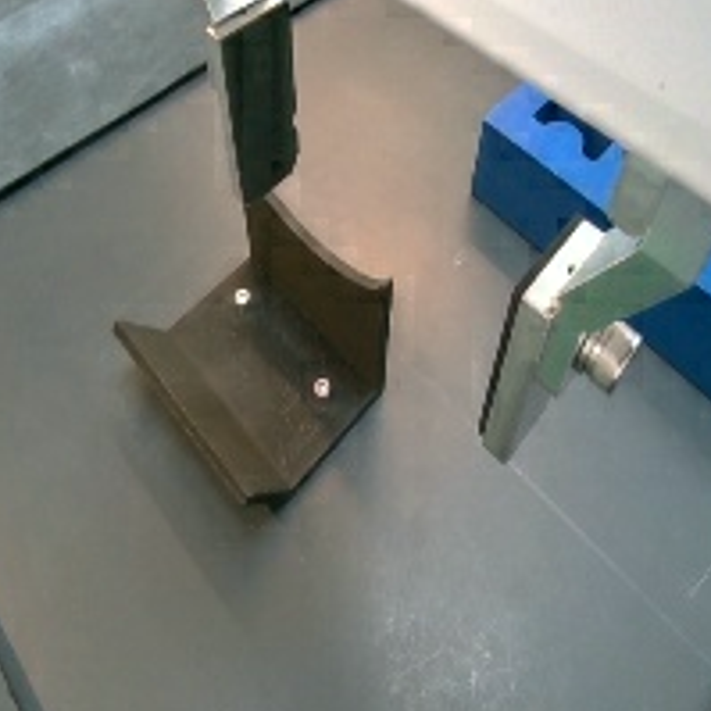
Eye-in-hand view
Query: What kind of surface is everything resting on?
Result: It's a smooth, flat grey surface with some scuffs and scratches.
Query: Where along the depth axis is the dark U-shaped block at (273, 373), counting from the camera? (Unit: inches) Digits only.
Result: 13.4
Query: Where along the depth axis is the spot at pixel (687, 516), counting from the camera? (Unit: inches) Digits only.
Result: 12.2
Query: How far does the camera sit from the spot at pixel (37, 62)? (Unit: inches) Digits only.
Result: 16.8
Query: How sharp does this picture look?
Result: Slightly soft and low-resolution
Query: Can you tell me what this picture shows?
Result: Two gripper fingers reach over a grey surface where a dark holder with raised sides is fixed by two screws, with blue blocky parts off to the right.
